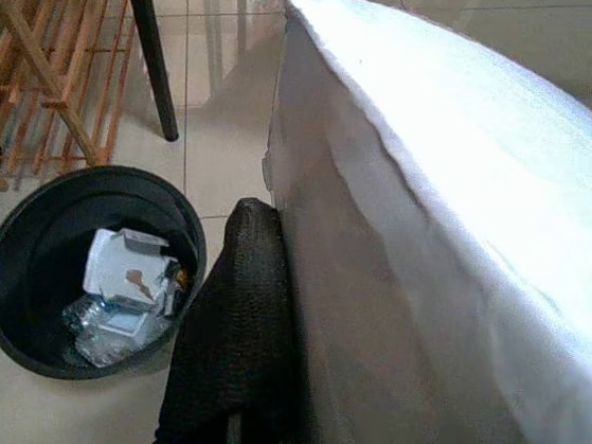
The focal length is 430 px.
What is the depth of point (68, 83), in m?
0.544
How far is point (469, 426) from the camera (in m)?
0.049
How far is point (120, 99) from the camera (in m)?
0.777
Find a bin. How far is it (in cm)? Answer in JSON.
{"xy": [35, 261], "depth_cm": 53.3}
